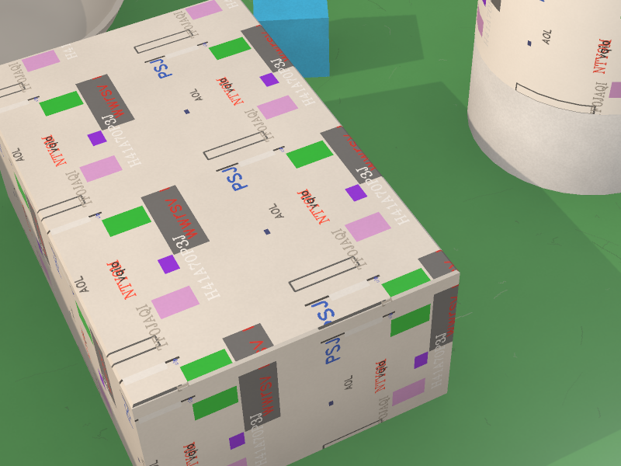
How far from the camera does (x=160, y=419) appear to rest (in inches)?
12.03

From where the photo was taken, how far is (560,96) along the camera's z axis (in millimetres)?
400

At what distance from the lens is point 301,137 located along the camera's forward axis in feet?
1.20

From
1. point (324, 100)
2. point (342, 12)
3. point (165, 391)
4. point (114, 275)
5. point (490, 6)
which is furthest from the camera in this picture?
point (342, 12)

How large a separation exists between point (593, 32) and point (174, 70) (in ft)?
0.46

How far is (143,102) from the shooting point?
380mm

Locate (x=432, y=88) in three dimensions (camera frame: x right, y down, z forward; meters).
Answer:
(0.051, -0.060, 0.476)

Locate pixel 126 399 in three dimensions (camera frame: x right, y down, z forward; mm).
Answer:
(-49, 44, 301)

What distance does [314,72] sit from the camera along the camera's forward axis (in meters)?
0.48

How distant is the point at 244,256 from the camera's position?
1.088ft

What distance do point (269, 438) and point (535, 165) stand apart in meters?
0.16

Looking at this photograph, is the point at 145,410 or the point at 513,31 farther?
the point at 513,31

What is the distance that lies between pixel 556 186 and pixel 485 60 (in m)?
0.06

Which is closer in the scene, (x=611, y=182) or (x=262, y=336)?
(x=262, y=336)

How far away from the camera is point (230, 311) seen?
1.042 feet

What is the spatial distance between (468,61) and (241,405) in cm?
22.5

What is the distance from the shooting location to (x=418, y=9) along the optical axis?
0.51 meters

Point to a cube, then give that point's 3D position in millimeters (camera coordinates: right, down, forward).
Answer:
[298,32], at (-5, -82, 465)
